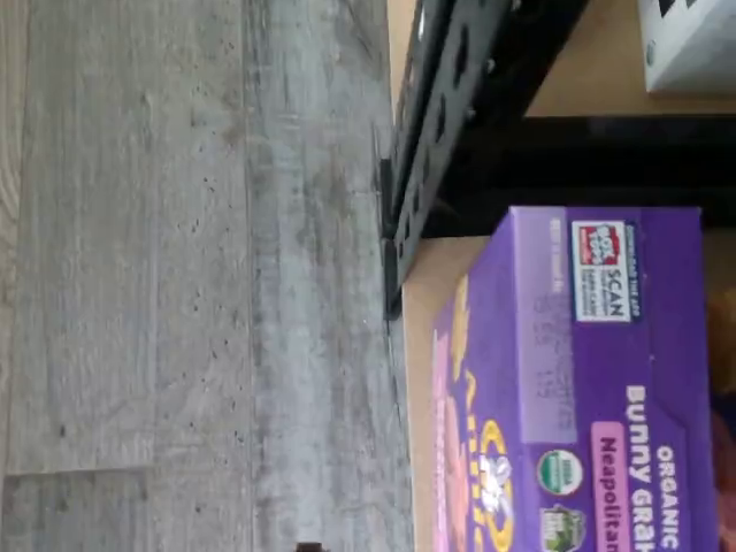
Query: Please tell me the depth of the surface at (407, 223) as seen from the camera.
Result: 323 mm
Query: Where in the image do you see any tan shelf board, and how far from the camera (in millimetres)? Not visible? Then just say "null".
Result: (416, 299), 371 mm
